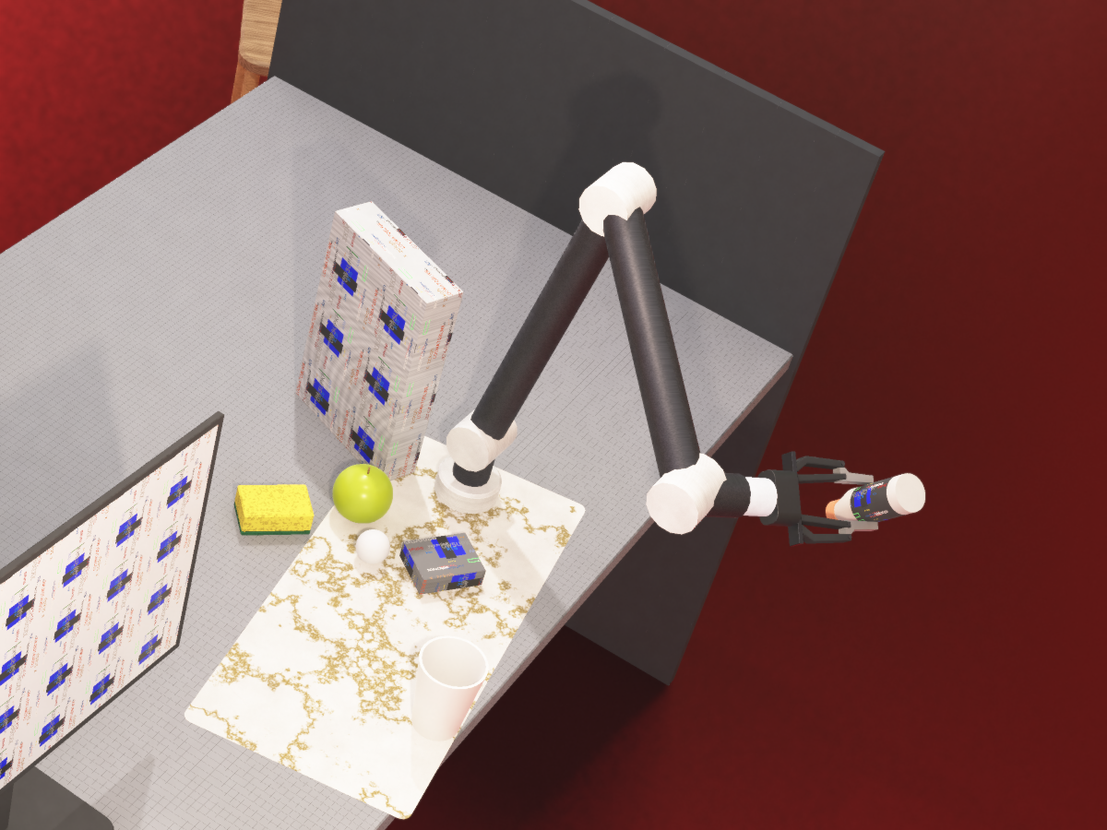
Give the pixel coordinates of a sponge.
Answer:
(273,510)

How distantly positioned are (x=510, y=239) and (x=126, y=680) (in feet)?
3.923

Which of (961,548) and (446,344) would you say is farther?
(961,548)

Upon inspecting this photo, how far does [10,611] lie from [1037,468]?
9.275 ft

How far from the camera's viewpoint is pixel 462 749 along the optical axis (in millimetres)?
3680

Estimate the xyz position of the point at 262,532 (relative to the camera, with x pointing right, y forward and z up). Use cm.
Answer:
(-36.2, 288.5, -14.6)

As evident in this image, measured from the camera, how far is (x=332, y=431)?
3059mm

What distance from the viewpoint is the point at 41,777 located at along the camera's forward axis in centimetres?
251.6

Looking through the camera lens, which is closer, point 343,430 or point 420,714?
point 420,714

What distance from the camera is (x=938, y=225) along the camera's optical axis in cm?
517.2

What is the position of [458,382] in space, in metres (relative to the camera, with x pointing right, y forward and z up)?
(-0.132, 3.204, 0.045)

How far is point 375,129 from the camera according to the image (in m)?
3.617

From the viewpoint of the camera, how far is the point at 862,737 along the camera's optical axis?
12.835ft

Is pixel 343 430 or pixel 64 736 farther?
pixel 343 430

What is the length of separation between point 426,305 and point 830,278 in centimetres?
76.3

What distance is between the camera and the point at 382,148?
3.585 meters

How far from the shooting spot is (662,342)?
259.3 cm

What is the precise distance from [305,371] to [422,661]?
1.806ft

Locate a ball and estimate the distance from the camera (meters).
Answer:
[373,546], 2.868 meters
